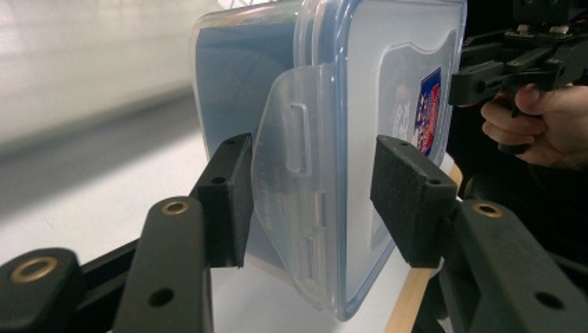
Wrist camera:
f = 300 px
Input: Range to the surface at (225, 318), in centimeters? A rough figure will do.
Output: Somewhere near 19cm.
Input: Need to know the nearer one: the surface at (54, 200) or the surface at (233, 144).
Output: The surface at (233, 144) is nearer the lens.
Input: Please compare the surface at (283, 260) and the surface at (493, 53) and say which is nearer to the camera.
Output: The surface at (283, 260) is nearer.
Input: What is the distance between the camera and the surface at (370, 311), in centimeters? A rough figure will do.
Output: The depth is 25cm.
